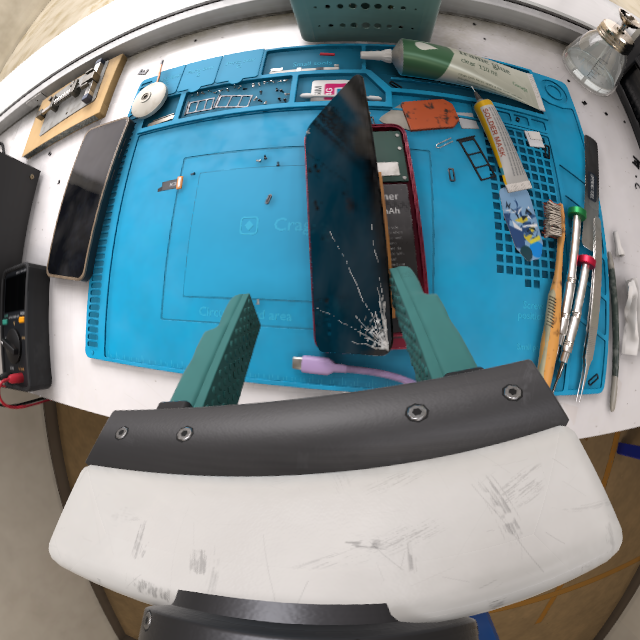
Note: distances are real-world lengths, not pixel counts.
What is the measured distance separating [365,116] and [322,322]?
122 mm

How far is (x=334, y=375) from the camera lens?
0.208 m

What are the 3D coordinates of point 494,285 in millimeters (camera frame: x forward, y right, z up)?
(196, 121, 24)

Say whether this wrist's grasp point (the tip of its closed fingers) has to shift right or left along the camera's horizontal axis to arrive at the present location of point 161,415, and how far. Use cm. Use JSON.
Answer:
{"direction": "left", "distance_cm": 4.1}

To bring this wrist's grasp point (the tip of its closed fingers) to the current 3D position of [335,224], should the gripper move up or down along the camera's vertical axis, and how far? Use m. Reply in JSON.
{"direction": "up", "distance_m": 0.044}

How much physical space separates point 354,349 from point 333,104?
0.502 ft

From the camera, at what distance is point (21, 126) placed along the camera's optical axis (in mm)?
282

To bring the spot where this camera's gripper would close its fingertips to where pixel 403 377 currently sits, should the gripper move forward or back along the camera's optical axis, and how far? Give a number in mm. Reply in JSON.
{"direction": "forward", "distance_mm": 45}

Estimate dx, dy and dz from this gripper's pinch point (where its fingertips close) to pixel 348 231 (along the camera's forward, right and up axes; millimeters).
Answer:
(11, 14, 36)

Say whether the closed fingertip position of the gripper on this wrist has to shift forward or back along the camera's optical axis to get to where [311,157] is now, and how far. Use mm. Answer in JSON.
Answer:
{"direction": "forward", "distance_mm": 46}

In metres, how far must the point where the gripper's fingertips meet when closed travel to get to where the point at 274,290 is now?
0.070

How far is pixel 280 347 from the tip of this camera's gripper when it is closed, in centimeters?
7.3

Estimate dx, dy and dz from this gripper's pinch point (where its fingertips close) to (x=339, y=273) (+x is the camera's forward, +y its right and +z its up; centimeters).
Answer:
(2.0, 1.0, 1.5)

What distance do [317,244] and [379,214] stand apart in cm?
6.2

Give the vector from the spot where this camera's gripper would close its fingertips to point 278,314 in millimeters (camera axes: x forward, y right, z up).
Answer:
(62, -29, -7)

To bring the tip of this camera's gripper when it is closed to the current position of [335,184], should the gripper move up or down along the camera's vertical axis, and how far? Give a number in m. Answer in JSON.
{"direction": "up", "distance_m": 0.068}

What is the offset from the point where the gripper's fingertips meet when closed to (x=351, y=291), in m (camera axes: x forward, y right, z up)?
(0.011, 0.015, 0.004)

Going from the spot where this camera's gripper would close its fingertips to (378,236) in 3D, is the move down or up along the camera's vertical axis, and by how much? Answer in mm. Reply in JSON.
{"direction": "up", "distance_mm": 28}

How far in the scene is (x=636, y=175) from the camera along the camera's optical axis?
177 mm

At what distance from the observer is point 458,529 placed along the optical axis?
0.036 metres
